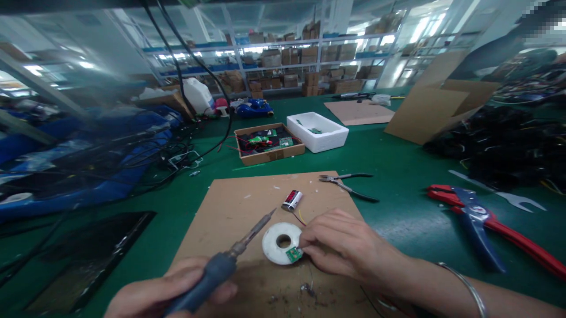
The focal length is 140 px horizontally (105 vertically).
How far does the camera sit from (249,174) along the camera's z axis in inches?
15.12

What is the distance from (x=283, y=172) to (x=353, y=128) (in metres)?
0.397

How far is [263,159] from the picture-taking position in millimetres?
395

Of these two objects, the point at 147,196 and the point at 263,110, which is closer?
the point at 147,196

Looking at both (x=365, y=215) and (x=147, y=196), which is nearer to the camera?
(x=365, y=215)

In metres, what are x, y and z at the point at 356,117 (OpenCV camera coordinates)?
(0.340, -0.251, 0.643)

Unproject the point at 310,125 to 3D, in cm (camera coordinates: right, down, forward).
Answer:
(10.5, -17.0, 55.4)

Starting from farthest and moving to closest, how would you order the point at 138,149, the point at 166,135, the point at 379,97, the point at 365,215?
the point at 379,97 → the point at 166,135 → the point at 138,149 → the point at 365,215

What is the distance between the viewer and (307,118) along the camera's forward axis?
53.2 centimetres

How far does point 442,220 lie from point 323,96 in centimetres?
100.1

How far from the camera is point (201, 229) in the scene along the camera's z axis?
0.257 m

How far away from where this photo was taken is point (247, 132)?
515 millimetres

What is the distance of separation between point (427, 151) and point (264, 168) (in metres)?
0.481

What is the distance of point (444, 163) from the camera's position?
0.362m

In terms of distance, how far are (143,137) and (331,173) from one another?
57.6cm

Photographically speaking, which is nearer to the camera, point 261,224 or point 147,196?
point 261,224

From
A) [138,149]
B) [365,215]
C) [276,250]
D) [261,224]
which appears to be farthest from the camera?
[138,149]

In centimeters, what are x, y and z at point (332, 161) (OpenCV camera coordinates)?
(13.8, 1.3, 39.5)

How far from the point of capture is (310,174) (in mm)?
351

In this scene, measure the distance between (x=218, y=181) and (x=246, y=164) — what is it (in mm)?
92

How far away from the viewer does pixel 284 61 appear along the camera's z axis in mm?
3142

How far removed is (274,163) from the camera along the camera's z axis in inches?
16.00

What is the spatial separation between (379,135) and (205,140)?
2.242 ft
